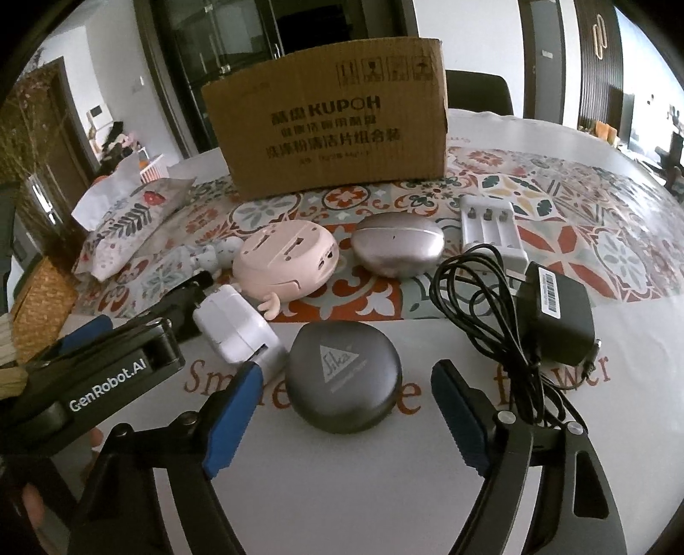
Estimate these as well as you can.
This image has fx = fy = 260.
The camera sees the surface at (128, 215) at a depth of 25.7 centimeters.
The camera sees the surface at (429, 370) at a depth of 12.6 centimeters.
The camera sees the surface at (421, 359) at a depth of 13.1 centimeters.
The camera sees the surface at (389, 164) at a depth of 22.9 centimeters.
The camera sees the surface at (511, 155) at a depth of 28.1 centimeters.
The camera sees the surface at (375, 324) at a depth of 15.0 centimeters.
